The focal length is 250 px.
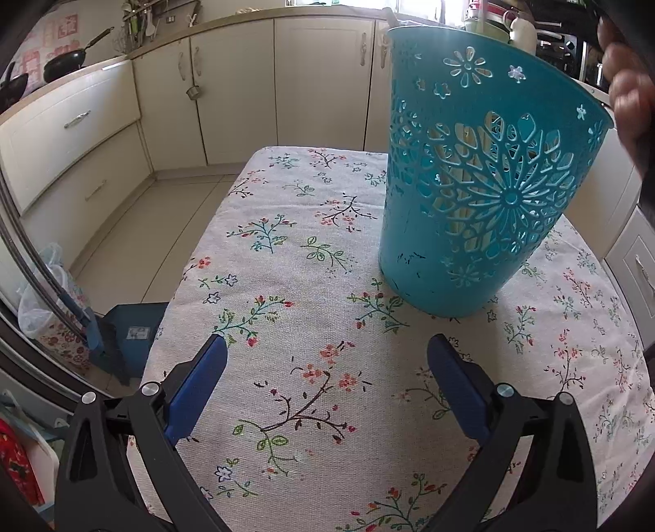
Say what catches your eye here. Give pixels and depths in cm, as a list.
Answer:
- floral tablecloth [311, 286]: 17.0 cm
- blue dustpan [131, 332]: 54.2 cm
- teal plastic basket [479, 184]: 8.5 cm

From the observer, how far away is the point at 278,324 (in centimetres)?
14.9

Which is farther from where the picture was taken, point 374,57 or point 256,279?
point 374,57

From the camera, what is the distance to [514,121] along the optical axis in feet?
0.193

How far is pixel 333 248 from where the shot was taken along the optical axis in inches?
7.69

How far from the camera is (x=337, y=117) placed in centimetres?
88.9

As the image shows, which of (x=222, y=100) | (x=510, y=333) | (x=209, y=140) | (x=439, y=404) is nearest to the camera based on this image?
(x=439, y=404)

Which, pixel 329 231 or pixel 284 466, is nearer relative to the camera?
pixel 284 466

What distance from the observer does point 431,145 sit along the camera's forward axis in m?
0.092

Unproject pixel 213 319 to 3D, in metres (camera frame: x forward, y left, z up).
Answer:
(0.147, 0.072, -0.034)

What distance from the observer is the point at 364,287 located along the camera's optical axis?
173 mm

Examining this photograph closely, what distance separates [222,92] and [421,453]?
118.4 centimetres

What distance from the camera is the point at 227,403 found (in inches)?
4.44

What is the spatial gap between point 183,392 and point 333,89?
103.2 cm

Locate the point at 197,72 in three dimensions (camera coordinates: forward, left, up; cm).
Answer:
(71.1, 53.4, 80.8)

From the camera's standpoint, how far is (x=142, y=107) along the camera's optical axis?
0.786 meters

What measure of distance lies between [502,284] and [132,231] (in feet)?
4.019

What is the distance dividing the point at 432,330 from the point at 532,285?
129 millimetres
